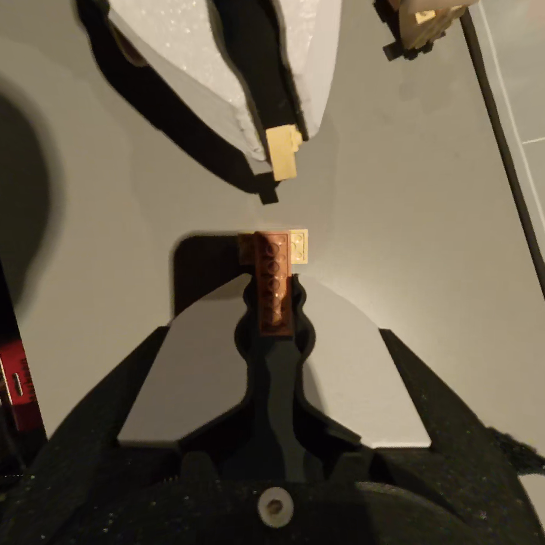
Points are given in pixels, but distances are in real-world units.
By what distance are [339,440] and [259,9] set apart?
0.661 feet

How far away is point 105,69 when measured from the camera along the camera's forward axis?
16.5cm

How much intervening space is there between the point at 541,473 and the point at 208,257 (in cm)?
18.7

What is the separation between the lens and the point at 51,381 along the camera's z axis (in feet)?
0.466

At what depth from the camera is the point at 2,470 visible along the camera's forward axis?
14.8 cm

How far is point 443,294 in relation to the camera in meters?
0.145

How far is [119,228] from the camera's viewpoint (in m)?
0.153

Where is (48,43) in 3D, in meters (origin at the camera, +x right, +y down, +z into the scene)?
(-0.115, -0.116, 0.168)

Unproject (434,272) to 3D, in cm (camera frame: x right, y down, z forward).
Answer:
(7.8, 0.1, 14.6)

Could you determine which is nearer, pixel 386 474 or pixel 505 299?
pixel 386 474

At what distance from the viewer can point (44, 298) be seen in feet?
0.487

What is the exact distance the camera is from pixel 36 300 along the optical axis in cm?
14.8

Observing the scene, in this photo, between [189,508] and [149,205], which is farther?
[149,205]

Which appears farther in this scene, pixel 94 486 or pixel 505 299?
pixel 505 299

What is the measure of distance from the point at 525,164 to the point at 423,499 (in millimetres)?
165

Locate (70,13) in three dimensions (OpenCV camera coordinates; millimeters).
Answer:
(-104, -132, 170)

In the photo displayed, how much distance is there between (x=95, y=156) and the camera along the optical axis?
0.159 m

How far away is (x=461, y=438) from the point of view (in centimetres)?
6.1

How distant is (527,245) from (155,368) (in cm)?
17.4

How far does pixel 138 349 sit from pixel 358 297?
101mm

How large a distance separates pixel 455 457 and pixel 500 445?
0.112 metres
